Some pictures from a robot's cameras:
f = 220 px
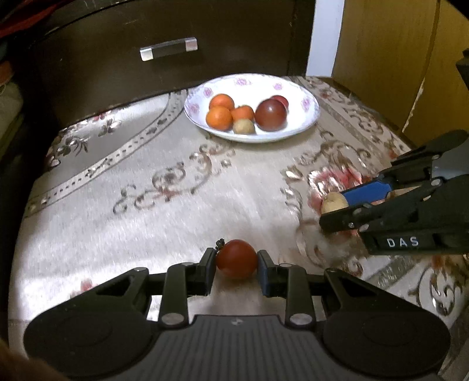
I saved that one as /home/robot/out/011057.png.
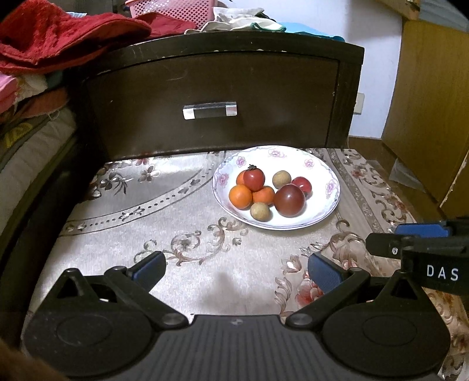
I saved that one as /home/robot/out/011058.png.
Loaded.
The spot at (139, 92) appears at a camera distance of 0.311 m.
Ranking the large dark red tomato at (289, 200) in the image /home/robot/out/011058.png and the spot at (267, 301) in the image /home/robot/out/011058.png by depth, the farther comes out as the large dark red tomato at (289, 200) in the image /home/robot/out/011058.png.
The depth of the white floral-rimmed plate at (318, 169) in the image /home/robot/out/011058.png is 0.323 m.
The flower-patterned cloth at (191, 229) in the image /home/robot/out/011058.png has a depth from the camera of 0.284 m.
